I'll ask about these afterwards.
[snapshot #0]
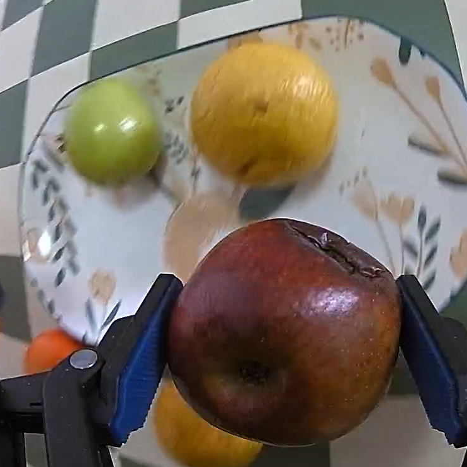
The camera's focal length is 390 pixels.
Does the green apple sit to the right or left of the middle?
left
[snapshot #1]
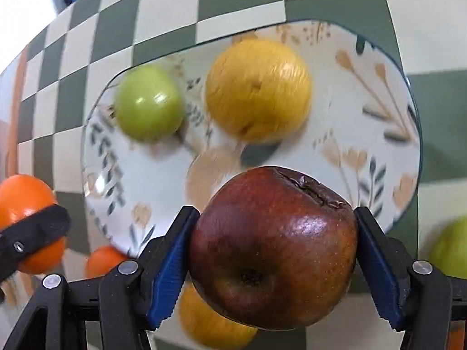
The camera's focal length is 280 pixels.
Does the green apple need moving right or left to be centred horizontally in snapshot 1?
right
